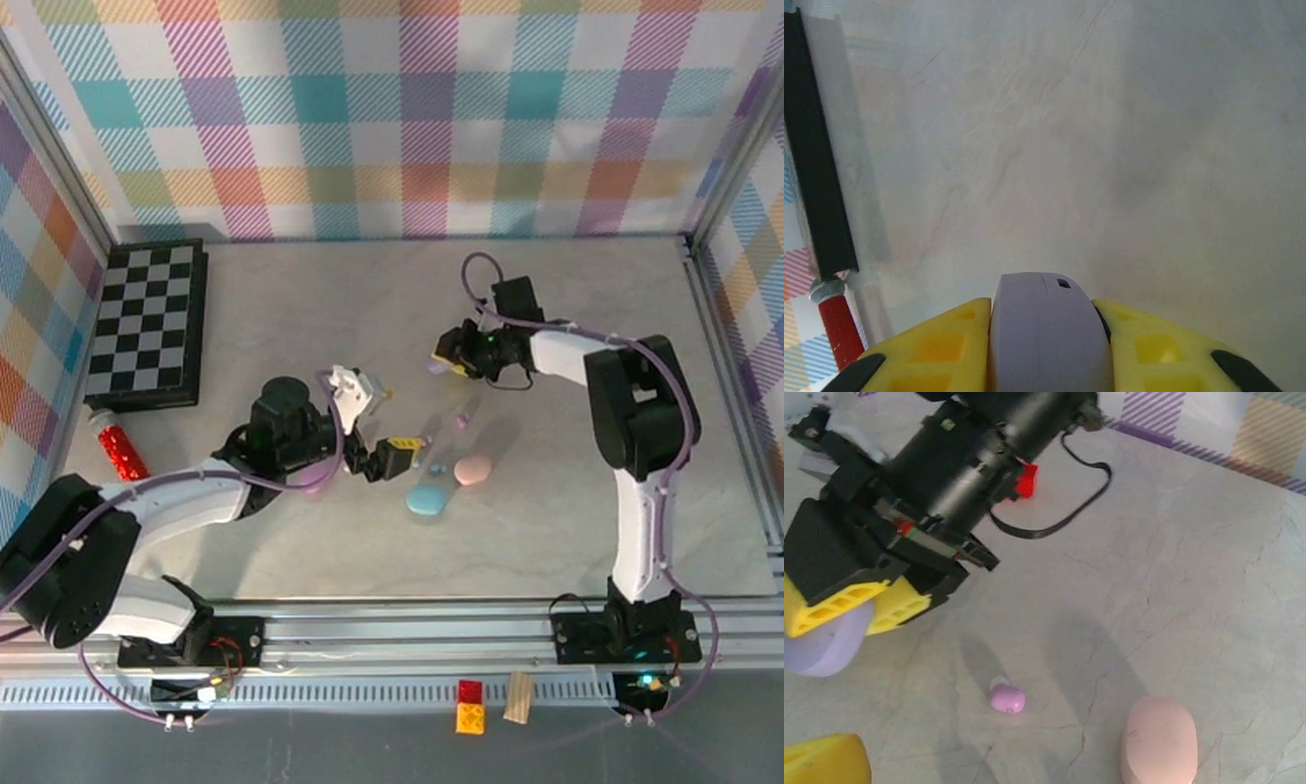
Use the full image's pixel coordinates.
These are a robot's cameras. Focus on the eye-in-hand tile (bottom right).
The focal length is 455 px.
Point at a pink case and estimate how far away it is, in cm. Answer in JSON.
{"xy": [1159, 748], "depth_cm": 24.3}
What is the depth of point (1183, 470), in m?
0.57
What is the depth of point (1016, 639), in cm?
31.9
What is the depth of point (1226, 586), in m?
0.40
